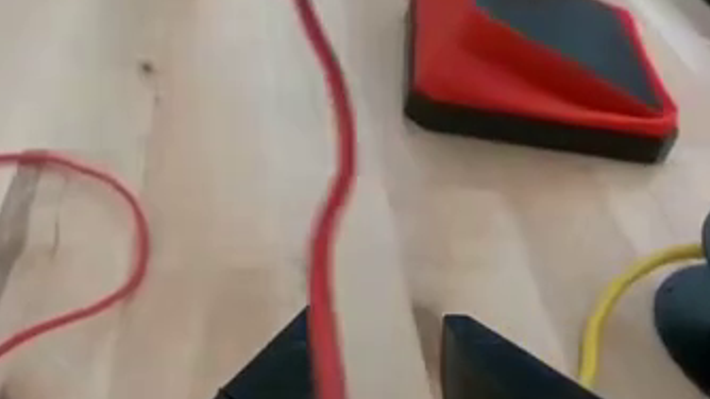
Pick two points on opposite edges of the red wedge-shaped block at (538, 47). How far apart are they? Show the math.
True size ≈ 11.2 cm
Opposite edges: (409, 26), (654, 66)
Size in the image = sqrt((654 - 409)^2 + (66 - 26)^2) = 248 px
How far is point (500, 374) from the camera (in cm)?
8.2
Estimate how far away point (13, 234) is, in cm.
21.9
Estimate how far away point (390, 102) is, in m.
0.297
